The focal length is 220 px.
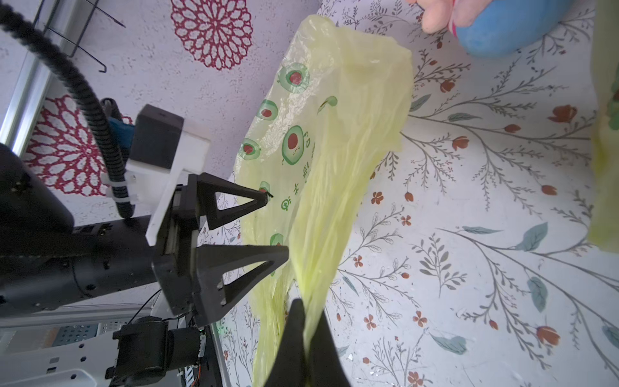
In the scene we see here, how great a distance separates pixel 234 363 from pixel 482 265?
0.41 m

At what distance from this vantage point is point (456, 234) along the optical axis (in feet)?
0.71

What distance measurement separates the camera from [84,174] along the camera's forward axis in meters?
0.48

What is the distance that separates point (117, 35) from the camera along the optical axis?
413 mm

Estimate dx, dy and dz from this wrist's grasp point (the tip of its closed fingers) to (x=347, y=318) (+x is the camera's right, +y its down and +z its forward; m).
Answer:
(0.050, 0.098, 0.171)

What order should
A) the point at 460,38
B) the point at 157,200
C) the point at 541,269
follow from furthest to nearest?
the point at 460,38 → the point at 541,269 → the point at 157,200

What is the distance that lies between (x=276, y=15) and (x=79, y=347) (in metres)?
0.70

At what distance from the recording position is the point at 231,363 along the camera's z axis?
1.265ft

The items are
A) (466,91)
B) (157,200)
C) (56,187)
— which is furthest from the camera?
(56,187)

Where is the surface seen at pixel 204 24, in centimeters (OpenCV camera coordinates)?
(-22.4, -33.8, 47.5)

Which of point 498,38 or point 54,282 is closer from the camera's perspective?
point 54,282

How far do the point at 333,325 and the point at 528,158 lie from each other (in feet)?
0.86

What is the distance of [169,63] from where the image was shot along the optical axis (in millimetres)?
473

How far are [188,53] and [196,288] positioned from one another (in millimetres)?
514

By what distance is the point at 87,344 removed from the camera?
12.01 inches

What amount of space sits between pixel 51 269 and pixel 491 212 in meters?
0.36

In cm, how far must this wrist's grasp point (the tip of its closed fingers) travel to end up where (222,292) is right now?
9.8

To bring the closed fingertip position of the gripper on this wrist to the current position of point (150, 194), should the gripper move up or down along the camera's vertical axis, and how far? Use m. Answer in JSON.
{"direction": "up", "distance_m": 0.047}

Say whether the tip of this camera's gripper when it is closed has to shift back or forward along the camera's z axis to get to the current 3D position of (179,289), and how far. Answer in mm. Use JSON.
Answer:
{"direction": "forward", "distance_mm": 60}

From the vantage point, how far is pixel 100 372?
301 millimetres

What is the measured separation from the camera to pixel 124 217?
16.7 cm

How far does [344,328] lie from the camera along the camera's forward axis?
0.27 metres

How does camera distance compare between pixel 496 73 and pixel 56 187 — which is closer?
pixel 496 73

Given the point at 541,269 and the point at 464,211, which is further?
the point at 464,211

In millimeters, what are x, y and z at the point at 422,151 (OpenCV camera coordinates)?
(140, -43, 262)

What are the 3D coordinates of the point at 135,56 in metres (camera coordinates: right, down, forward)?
(-0.348, -0.252, 0.439)

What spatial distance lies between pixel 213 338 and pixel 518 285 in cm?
48.4
